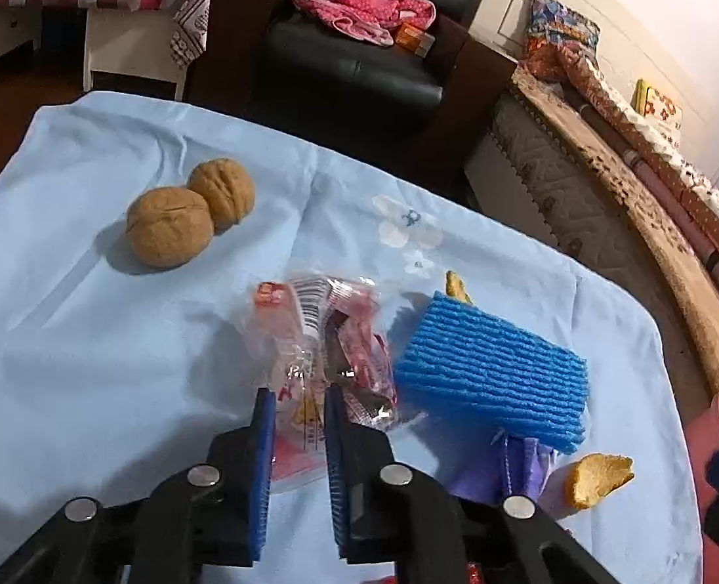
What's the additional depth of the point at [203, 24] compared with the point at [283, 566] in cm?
76.4
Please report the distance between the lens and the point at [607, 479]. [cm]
17.6
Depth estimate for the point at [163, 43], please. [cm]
94.8
